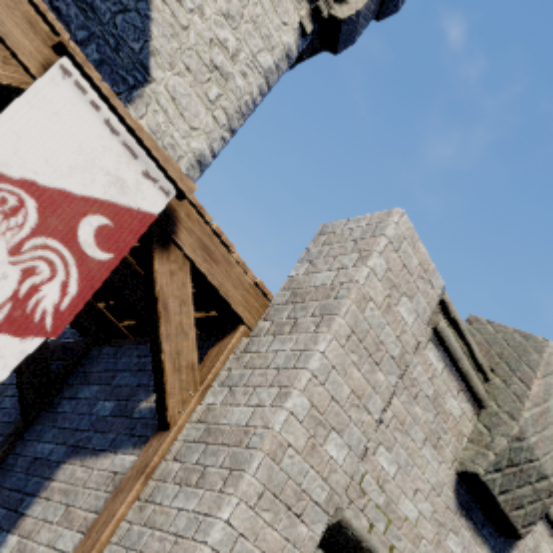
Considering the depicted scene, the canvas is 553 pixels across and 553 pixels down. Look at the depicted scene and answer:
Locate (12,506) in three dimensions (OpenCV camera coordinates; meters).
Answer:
(-2.45, 2.18, 5.90)

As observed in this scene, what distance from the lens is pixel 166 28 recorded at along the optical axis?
500 inches

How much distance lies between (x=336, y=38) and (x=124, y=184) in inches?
474

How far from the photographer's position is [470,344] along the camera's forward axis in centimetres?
649

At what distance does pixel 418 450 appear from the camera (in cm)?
565

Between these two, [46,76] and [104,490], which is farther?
[104,490]

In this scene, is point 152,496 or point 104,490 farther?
point 104,490

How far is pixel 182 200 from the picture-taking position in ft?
17.2

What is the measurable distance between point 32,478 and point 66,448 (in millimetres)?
429

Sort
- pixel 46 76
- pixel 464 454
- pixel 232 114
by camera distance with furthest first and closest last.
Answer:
pixel 232 114 > pixel 464 454 > pixel 46 76

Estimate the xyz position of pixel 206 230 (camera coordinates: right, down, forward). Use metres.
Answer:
(-0.55, -0.31, 5.61)

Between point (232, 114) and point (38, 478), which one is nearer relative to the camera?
point (38, 478)

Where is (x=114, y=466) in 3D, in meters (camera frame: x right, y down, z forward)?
(-1.36, 1.65, 5.36)

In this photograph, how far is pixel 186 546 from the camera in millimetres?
4043

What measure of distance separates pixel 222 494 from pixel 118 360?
10.0 ft

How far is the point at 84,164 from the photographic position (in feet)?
15.5

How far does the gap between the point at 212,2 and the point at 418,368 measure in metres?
9.93

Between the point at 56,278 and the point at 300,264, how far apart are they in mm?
2382

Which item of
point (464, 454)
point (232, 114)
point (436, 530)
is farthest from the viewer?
point (232, 114)

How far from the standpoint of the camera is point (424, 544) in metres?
5.57

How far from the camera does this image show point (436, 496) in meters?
5.78

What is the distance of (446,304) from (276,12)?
10.2 metres

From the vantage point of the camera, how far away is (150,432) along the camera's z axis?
5440mm
